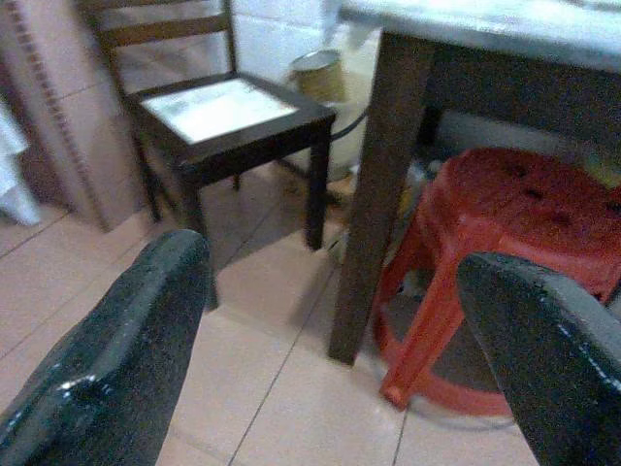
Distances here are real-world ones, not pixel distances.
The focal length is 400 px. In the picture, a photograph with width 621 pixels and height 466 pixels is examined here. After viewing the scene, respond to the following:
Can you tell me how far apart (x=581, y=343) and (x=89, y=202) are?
3.931 feet

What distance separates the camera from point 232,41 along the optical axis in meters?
0.97

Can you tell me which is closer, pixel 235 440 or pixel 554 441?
pixel 554 441

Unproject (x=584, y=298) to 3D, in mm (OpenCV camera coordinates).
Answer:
(48, 12, 71)

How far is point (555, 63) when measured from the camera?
0.37m

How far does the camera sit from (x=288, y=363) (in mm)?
884

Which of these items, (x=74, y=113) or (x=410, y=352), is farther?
(x=74, y=113)

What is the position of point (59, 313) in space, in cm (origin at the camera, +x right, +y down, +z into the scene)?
(-59.8, 19.0, 92.6)

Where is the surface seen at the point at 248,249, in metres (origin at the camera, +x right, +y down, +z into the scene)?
(-0.184, 0.047, 1.113)

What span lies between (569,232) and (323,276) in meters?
0.62

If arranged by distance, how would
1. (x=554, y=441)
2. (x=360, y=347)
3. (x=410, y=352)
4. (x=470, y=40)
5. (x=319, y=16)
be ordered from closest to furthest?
(x=554, y=441)
(x=470, y=40)
(x=410, y=352)
(x=360, y=347)
(x=319, y=16)

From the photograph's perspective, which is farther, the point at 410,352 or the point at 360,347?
the point at 360,347

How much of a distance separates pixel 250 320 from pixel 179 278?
2.973ft

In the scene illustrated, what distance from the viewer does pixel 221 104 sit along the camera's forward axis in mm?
878

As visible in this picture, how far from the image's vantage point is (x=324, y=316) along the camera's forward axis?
3.203ft

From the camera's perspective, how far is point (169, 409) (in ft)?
0.25

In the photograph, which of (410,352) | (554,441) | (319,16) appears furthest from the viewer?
(319,16)

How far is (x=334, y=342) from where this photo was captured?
0.85 metres

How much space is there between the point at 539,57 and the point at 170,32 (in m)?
0.82

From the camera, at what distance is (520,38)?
13.77 inches

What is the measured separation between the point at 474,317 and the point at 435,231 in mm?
547

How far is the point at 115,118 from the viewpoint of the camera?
1.02m

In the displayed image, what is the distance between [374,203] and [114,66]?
2.228ft
